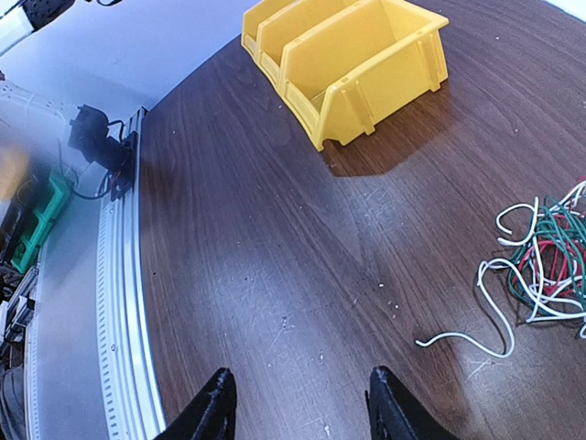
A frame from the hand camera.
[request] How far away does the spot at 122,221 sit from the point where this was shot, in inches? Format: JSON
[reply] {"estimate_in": 19.4}
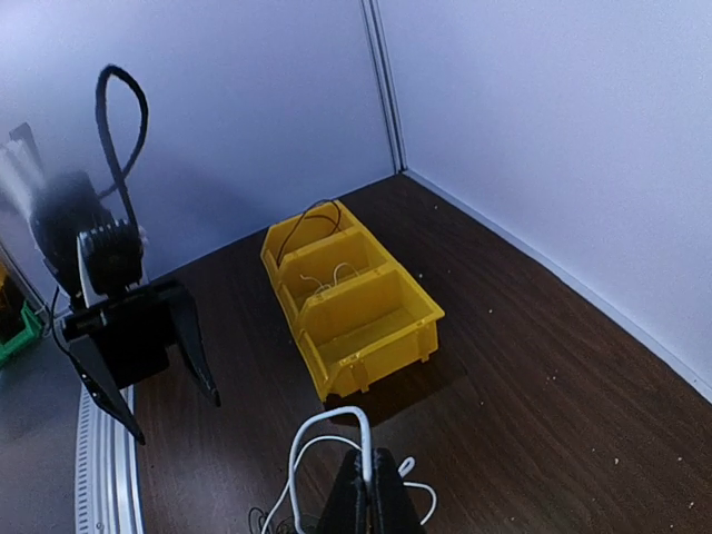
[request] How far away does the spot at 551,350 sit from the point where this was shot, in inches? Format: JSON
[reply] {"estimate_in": 18.0}
